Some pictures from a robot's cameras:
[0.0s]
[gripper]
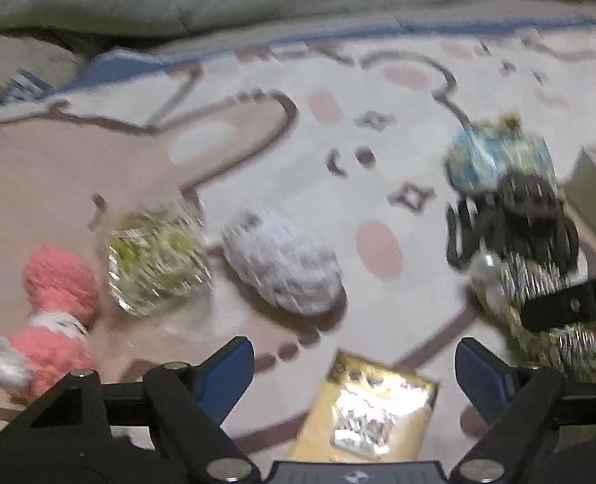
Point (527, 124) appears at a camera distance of 37.1 cm.
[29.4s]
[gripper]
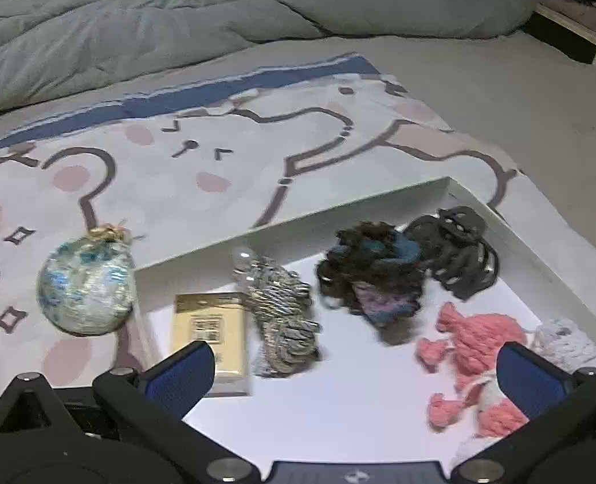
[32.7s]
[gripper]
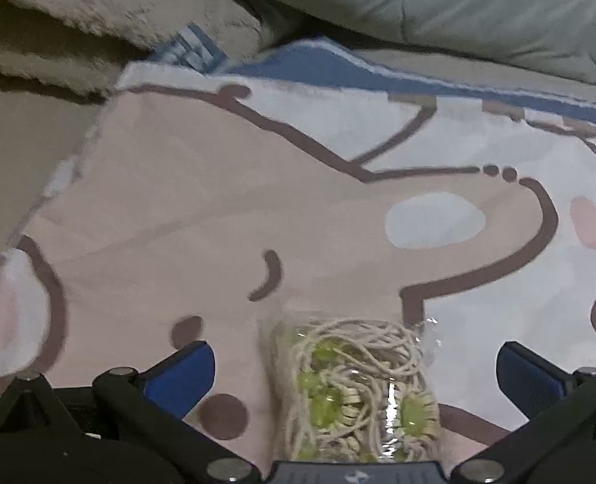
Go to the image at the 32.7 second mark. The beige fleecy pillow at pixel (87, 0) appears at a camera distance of 36.0 cm.
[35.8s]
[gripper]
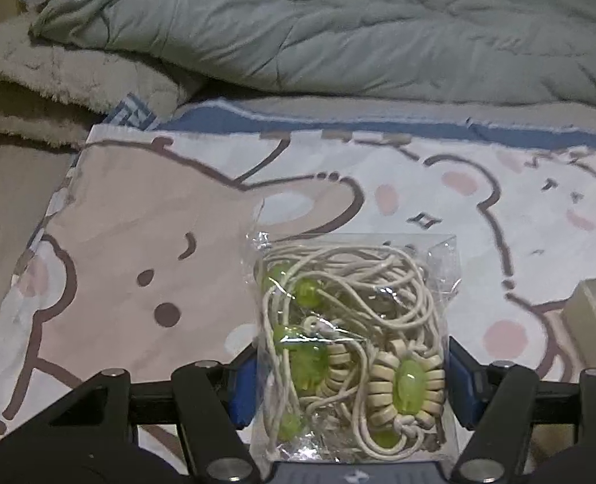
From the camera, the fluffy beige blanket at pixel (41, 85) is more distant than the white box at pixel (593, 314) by 21.3 cm.
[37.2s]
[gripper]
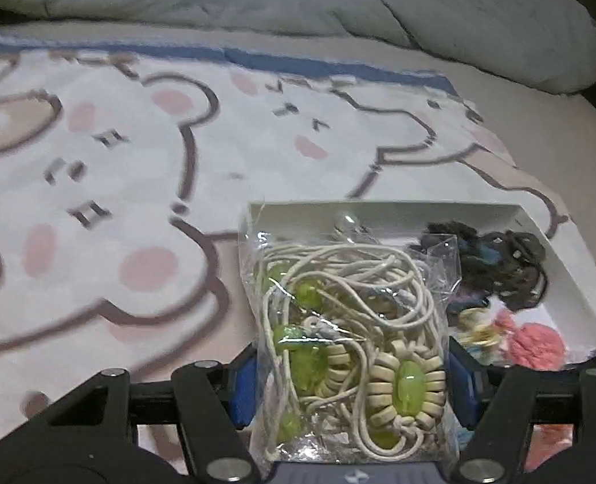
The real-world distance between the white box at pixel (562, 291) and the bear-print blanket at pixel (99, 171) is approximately 47.9 cm.
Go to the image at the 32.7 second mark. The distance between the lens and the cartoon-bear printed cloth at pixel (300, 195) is 28.4 cm.
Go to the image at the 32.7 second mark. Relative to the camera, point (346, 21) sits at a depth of 45.6 cm.
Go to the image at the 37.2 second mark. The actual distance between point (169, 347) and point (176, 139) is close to 22.8 cm.
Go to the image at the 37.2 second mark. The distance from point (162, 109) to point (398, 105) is 33.9 cm.
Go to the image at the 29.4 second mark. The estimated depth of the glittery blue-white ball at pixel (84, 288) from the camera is 31.7 cm.
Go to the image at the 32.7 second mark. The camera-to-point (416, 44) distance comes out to 47.1 cm.
